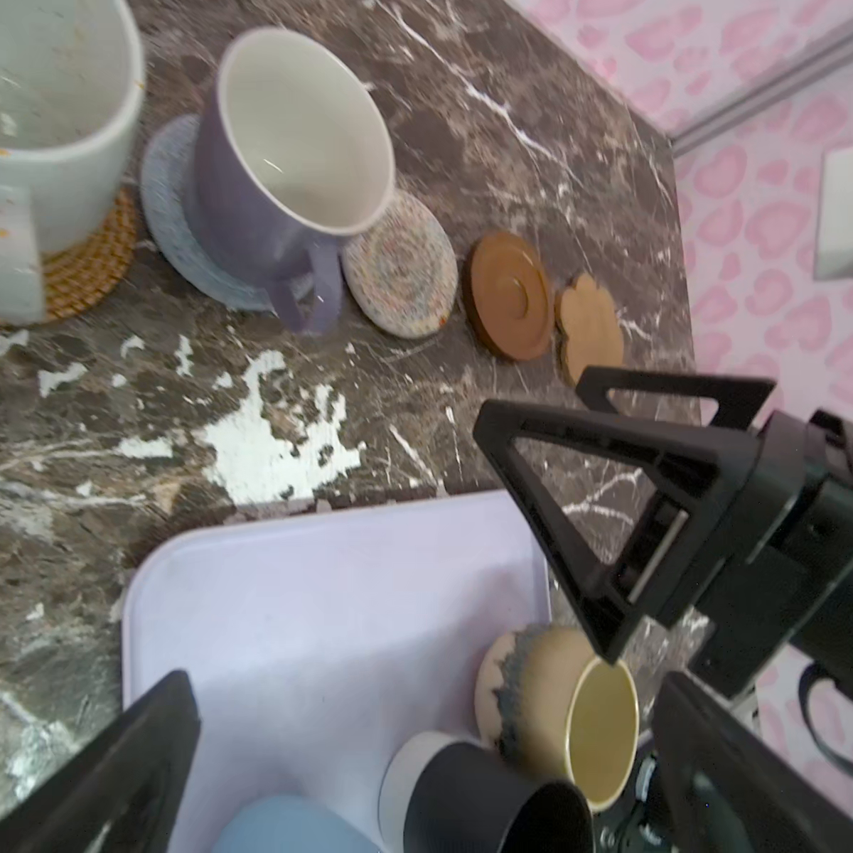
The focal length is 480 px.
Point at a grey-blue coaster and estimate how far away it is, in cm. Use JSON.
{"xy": [170, 146], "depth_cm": 26.3}
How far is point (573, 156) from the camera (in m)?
0.54
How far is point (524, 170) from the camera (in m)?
0.47
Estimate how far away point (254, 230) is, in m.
0.22
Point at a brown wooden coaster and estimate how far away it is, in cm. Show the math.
Pixel: (507, 282)
Edges: (504, 232), (514, 360)
Size in the image = √((514 − 504)² + (360 − 232)²) = 128 px
Physical size ≈ 10.8 cm
Distance from the camera = focal length × physical size / size in the image = 480 × 10.8 / 128 = 40.5 cm
